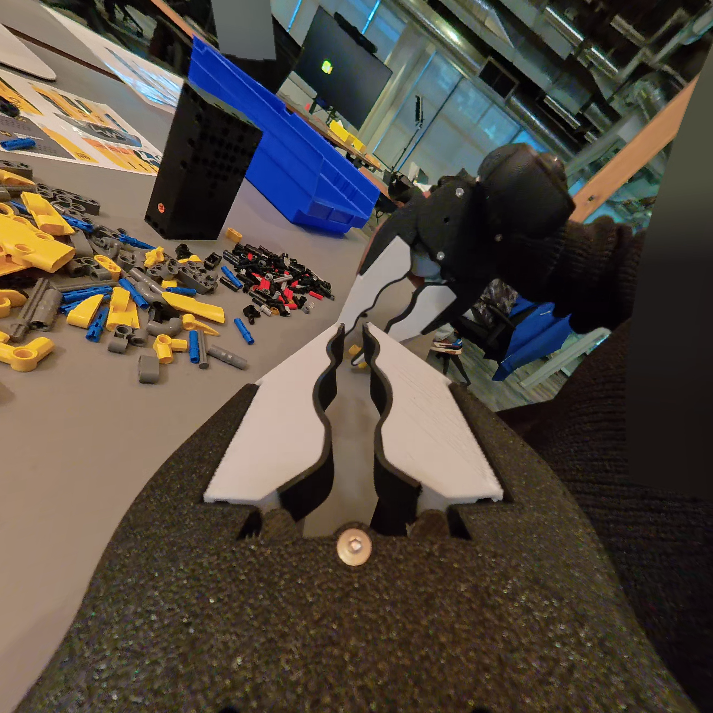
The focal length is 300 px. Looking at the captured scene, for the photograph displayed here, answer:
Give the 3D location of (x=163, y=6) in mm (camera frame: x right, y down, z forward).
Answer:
(-1034, -1877, 1603)

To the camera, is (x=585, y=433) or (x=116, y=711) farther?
(x=585, y=433)

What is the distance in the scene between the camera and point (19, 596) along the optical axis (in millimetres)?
88

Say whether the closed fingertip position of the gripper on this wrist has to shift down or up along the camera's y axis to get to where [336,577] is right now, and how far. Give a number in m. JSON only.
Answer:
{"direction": "down", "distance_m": 0.050}

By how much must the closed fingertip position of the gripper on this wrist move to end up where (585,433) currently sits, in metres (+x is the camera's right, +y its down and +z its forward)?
(0.156, 0.067, 0.050)

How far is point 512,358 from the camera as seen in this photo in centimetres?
196.4

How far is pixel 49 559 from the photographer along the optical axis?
9.6 centimetres

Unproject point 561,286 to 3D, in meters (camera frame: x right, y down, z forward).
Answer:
(0.220, -0.076, 0.321)

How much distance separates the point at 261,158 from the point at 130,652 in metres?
0.53

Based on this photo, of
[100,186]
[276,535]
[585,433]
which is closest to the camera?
[276,535]

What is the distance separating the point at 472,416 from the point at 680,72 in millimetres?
4503

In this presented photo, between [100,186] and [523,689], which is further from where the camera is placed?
[100,186]

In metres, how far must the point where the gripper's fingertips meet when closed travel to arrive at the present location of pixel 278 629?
0.12

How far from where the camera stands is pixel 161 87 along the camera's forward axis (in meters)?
0.52

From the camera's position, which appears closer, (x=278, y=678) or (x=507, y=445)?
(x=278, y=678)

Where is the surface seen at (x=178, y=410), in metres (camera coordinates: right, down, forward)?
(-0.092, 0.028, 0.155)

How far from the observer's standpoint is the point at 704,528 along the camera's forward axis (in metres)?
0.14

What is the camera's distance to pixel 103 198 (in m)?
0.23

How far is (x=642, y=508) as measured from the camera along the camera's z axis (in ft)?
0.51

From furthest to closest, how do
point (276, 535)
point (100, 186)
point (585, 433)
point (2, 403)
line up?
point (100, 186)
point (585, 433)
point (2, 403)
point (276, 535)

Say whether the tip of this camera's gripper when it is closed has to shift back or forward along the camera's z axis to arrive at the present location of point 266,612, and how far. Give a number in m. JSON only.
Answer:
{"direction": "back", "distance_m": 0.108}

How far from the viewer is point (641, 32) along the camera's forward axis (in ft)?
9.23

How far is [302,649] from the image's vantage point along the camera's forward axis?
4.1cm

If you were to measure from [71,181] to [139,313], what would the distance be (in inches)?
5.49

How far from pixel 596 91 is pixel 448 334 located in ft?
13.39

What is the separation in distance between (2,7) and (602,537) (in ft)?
2.51

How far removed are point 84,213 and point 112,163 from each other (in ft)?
0.36
